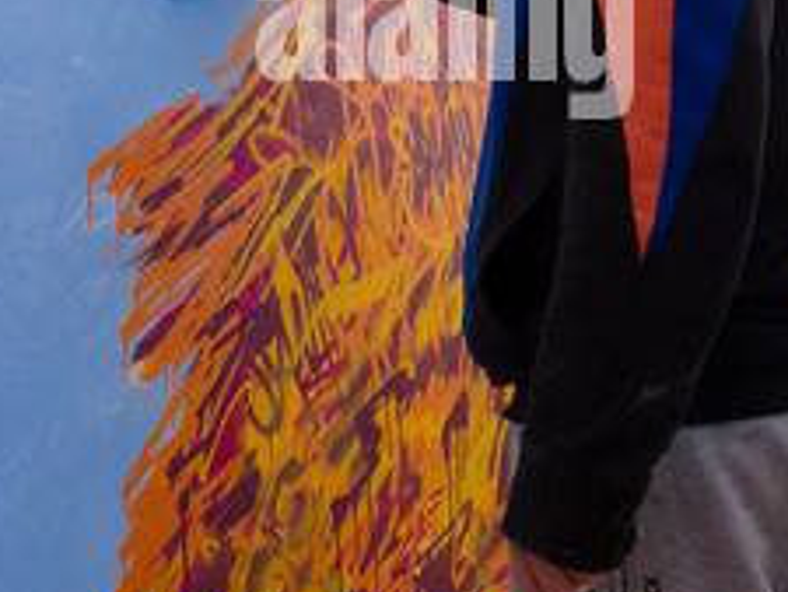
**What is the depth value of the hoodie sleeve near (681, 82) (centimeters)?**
roughly 114.4cm

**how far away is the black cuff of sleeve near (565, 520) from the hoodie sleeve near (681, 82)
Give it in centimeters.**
roughly 28.2cm

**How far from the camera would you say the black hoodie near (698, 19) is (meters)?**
roughly 1.150m

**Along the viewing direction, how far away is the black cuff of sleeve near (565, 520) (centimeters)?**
roughly 112.6cm

